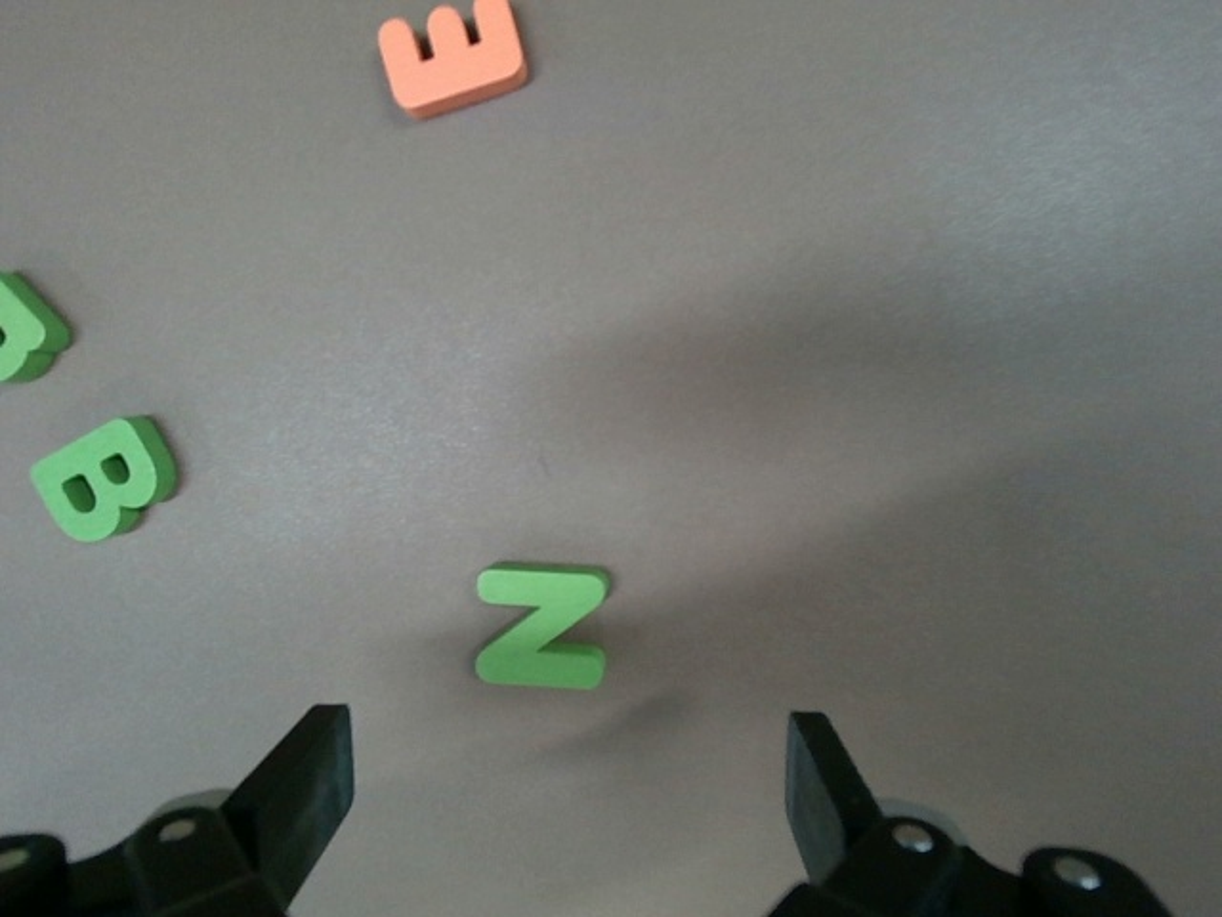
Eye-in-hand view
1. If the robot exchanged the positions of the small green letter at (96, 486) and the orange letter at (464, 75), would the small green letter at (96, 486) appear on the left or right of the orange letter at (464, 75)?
right
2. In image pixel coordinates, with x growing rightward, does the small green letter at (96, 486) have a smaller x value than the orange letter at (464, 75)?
yes
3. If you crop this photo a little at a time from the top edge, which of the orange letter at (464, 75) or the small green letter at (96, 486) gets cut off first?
the orange letter
